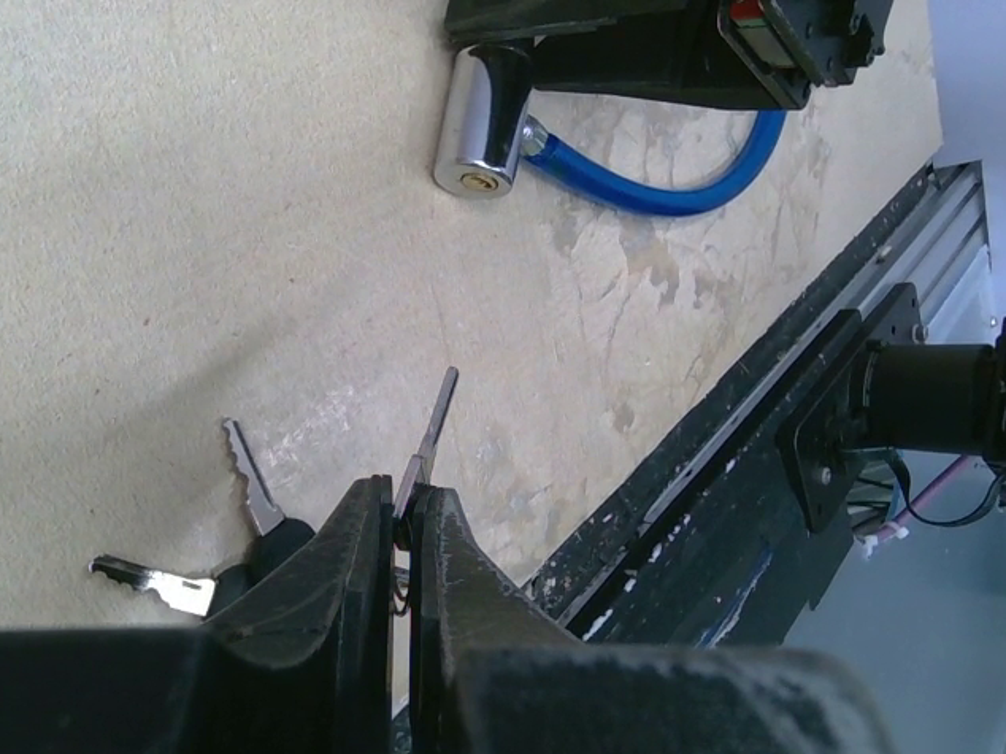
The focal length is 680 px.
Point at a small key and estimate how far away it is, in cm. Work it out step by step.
Pixel: (189, 594)
Edge pixels: (91, 570), (212, 599)
Span in the image = sqrt((212 - 91)^2 + (599 - 570)^2) = 124 px
Real span ≈ 2.9 cm
Depth = focal length * real span / span in the image = 680 * 2.9 / 124 = 15.9 cm
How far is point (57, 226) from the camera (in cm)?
15.0
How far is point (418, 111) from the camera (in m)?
0.21
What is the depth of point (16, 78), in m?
0.14
